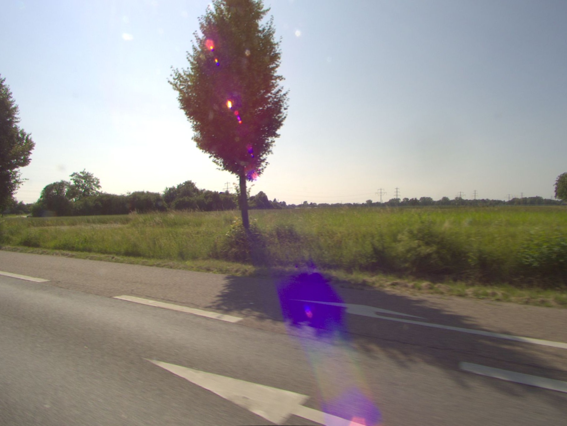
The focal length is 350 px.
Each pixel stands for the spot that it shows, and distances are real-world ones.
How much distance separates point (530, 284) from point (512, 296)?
1.47 metres

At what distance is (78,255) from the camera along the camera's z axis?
1365 cm

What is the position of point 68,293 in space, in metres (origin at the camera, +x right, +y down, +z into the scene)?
(-4.39, 1.58, 6.99)

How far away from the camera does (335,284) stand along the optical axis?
8.48m

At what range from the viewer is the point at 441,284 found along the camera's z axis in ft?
28.5

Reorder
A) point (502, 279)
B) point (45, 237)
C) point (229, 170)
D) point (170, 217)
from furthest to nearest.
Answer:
1. point (170, 217)
2. point (45, 237)
3. point (229, 170)
4. point (502, 279)

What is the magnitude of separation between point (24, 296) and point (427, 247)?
9.62 meters

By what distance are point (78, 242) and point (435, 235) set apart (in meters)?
16.1

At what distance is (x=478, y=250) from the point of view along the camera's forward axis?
8.85 meters

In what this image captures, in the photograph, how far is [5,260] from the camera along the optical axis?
1229cm

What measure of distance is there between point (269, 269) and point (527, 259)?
6744 millimetres

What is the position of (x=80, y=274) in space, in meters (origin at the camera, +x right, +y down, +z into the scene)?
(-5.46, 1.60, 9.23)

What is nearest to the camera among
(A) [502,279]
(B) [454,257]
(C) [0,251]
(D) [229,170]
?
(A) [502,279]

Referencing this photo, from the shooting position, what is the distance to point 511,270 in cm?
853

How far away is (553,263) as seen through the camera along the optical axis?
812cm

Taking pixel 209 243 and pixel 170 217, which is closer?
pixel 209 243

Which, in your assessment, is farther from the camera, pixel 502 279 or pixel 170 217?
pixel 170 217

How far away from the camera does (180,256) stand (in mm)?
13226

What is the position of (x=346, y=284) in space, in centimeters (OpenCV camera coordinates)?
(150, 165, 835)

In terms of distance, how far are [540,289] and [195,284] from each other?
7.80 m

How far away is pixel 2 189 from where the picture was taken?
74.0 feet

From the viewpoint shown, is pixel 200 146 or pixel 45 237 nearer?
pixel 200 146

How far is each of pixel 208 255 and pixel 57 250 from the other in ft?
24.9
